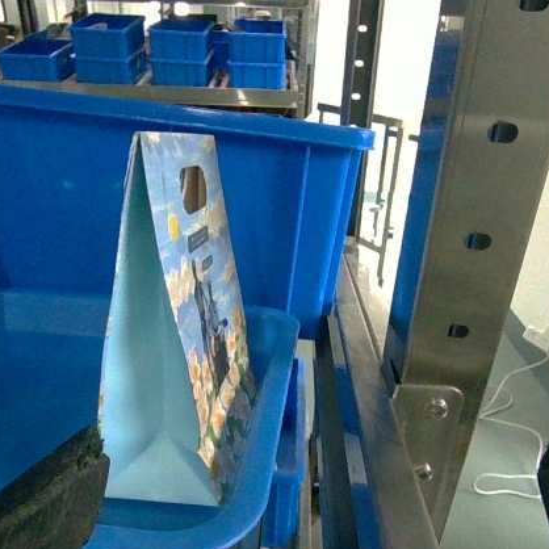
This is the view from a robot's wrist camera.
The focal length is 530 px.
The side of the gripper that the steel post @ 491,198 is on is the right.
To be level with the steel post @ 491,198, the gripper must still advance 163 millimetres.
